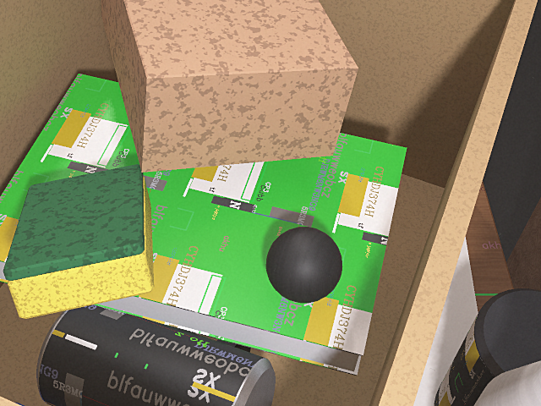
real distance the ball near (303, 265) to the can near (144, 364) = 10.1 cm
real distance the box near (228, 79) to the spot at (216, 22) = 4.7 cm
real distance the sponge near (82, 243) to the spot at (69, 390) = 10.4 cm
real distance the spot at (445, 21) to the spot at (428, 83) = 5.7 cm
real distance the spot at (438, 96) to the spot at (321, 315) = 23.9 cm
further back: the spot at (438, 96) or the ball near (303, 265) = The spot at (438, 96)
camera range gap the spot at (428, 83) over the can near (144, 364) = 17.0 cm
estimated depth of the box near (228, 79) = 40.1 cm
